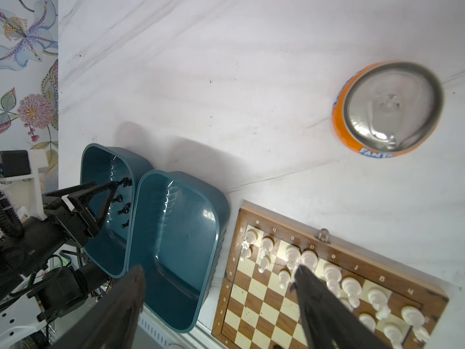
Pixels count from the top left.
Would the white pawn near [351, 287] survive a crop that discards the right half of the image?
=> No.
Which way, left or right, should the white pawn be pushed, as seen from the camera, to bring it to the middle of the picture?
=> Left.
